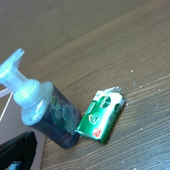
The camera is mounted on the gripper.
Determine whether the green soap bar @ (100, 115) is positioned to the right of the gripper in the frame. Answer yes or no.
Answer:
No.
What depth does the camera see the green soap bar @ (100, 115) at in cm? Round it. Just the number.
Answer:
25
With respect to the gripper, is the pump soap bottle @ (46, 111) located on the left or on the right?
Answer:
left
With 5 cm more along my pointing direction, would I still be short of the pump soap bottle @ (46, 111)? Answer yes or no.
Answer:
Yes.
